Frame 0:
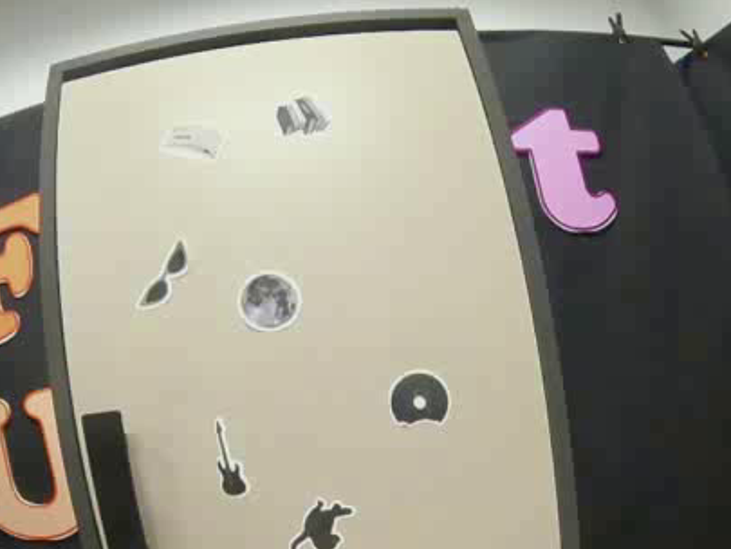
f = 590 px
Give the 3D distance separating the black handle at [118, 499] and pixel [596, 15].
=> Around 59.4 inches.
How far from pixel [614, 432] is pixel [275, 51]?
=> Estimated: 37.1 inches.
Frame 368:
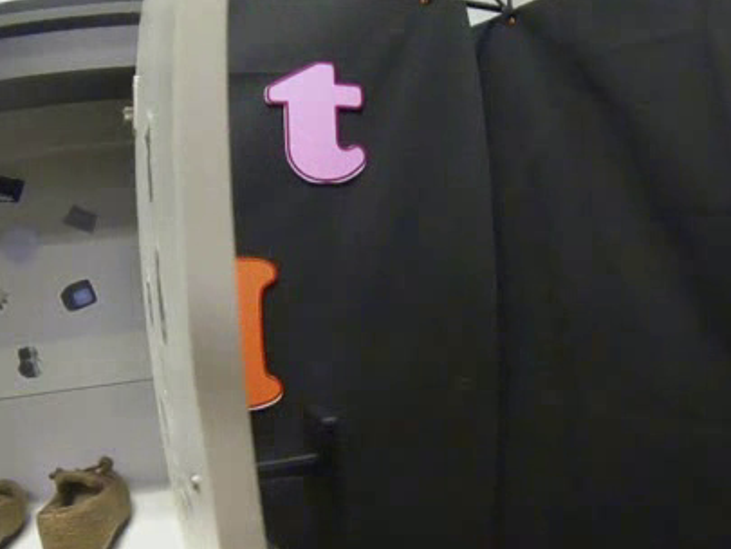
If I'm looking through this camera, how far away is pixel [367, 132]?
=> About 44.1 inches from the camera.
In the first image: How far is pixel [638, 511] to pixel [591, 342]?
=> ~15.4 inches
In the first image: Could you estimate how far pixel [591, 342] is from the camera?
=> It's roughly 41.4 inches from the lens.
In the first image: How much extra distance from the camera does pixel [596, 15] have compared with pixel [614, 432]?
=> The gap is 10.2 inches.
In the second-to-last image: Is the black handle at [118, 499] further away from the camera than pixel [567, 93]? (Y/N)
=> N
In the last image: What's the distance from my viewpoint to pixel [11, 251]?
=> The depth is 26.7 inches.
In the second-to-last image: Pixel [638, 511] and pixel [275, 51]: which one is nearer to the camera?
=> Pixel [275, 51] is in front.
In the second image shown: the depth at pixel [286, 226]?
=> About 42.0 inches from the camera.
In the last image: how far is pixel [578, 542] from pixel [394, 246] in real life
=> Approximately 29.2 inches.
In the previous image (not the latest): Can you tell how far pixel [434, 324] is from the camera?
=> Roughly 16.4 inches from the viewpoint.
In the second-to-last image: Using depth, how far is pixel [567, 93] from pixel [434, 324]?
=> ~39.5 inches
